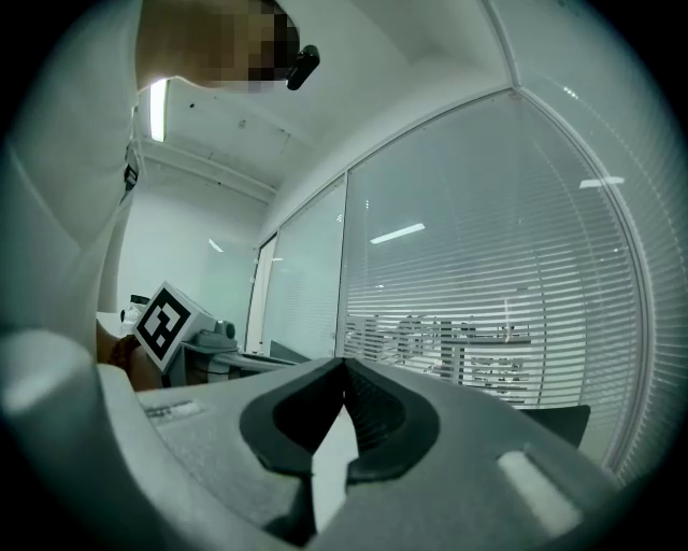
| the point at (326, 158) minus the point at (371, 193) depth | 48.9cm |
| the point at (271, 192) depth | 246.3cm |
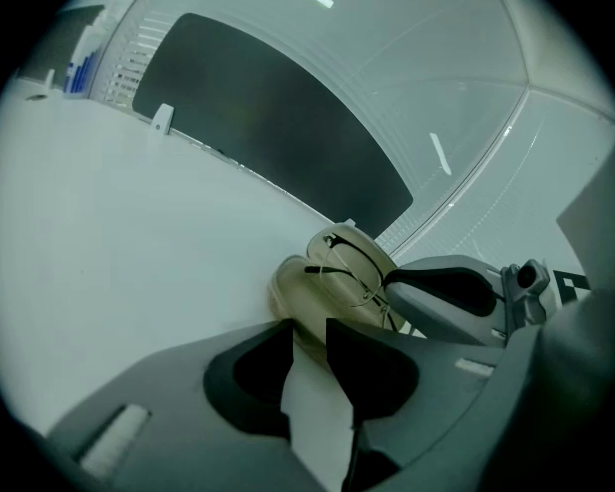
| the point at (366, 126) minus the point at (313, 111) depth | 5.8cm |
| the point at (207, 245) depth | 13.7cm |
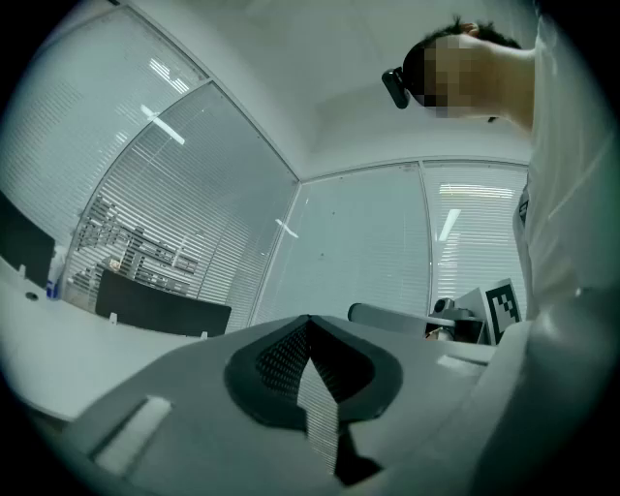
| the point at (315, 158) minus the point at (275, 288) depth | 41.3cm |
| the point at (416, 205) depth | 76.3cm |
